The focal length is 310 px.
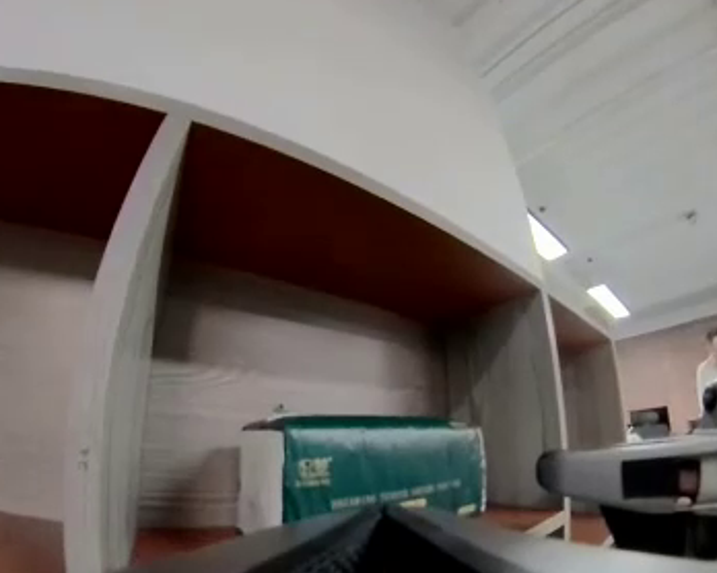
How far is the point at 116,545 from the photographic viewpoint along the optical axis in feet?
0.24

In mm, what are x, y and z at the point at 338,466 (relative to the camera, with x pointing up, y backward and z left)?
(-89, -136, 10)

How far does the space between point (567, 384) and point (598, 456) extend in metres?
0.40

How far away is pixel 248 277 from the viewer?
10.41 inches

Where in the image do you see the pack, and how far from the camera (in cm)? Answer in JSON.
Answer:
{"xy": [361, 470], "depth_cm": 14.2}

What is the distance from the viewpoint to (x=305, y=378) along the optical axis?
255 mm

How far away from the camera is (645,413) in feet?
9.21

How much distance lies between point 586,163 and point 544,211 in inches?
21.74

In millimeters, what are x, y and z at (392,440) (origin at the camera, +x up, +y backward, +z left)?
(-88, -162, -20)

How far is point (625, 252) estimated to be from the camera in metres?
2.64

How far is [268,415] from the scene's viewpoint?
0.733 ft

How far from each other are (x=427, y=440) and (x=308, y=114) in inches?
15.62

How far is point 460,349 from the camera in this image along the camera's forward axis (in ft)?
1.11

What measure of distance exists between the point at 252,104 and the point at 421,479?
1.343ft

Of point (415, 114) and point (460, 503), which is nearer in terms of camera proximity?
point (460, 503)

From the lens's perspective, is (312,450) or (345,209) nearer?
(312,450)

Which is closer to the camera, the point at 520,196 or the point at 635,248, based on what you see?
the point at 520,196

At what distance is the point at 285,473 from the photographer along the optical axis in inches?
4.77
